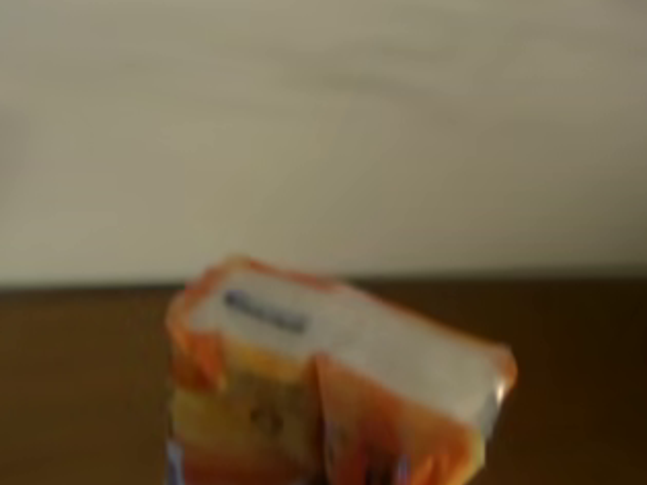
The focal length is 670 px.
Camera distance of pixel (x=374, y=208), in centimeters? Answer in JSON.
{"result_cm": 29.1}
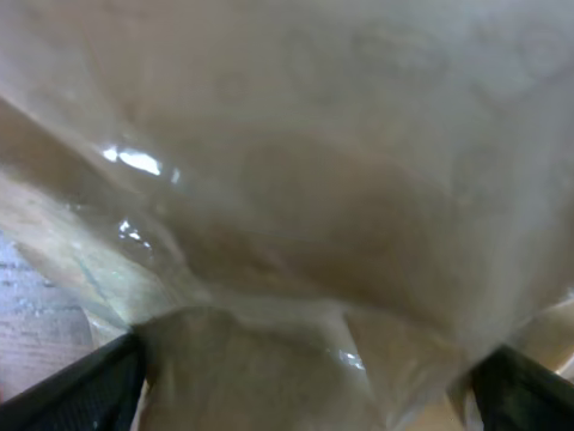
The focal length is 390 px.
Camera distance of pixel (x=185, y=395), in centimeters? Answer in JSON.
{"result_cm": 9.3}
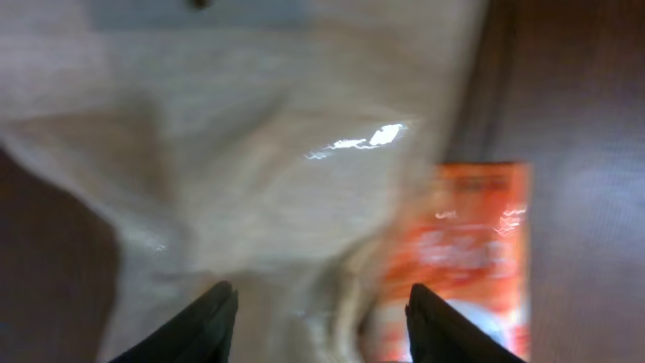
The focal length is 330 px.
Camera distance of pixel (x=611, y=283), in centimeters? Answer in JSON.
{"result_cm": 13.4}
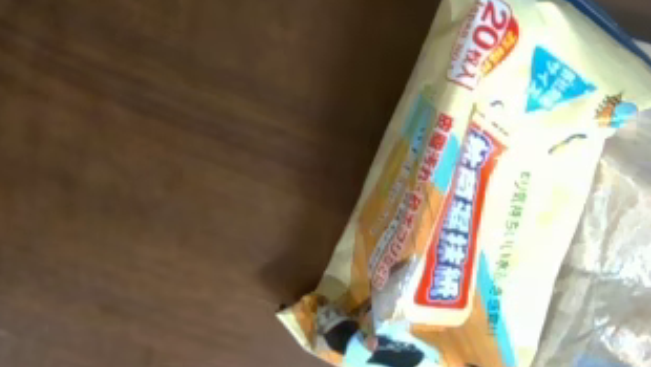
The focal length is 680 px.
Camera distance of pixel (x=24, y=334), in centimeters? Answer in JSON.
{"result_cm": 32.2}
